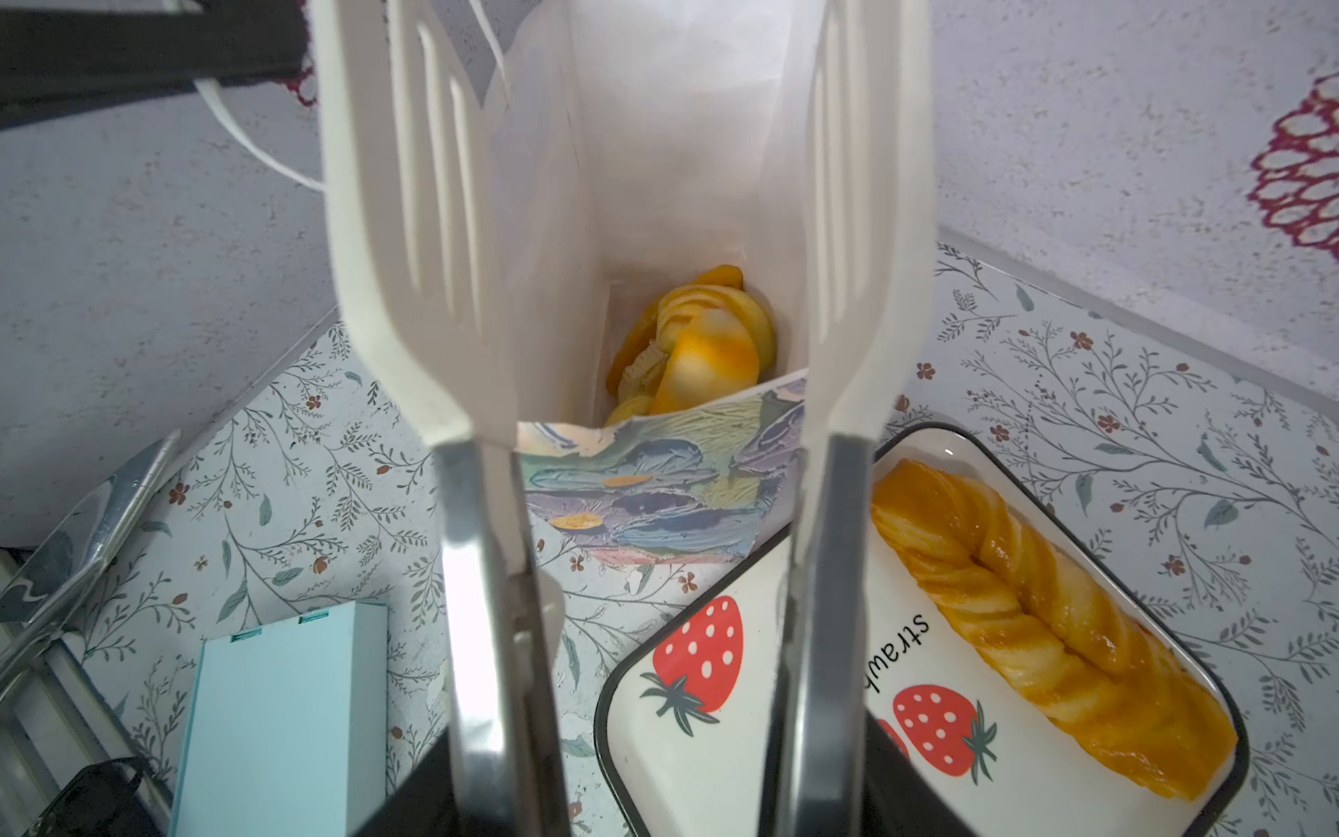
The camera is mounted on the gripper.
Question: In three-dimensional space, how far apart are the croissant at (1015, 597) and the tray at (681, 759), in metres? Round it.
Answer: Just about 0.24 metres.

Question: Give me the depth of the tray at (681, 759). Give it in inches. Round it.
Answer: About 12 inches from the camera.

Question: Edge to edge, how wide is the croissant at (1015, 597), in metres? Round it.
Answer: The croissant at (1015, 597): about 0.09 metres.

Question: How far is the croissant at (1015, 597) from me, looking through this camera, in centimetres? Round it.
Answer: Estimated at 31 centimetres.

